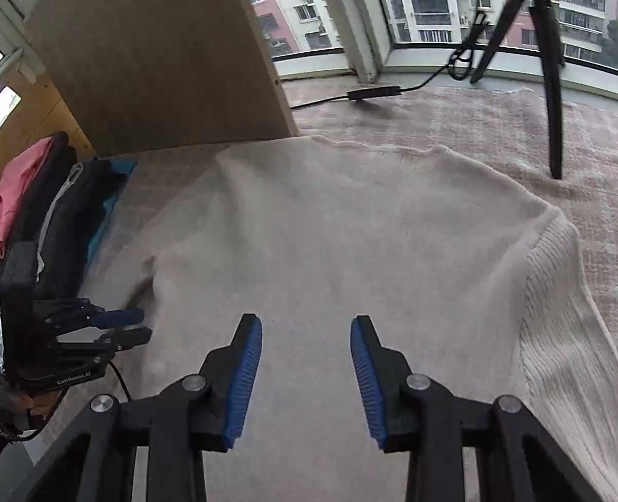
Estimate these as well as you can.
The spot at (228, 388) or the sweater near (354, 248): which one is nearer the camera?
Pretty sure it's the spot at (228, 388).

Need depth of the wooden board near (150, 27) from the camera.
Close to 28.8 centimetres.

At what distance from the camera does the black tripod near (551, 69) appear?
It's roughly 15.9 centimetres from the lens.

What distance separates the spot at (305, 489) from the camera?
Roughly 18.5 centimetres.

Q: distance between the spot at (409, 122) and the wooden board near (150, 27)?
I get 34.2 centimetres.

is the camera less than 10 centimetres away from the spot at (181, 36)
No

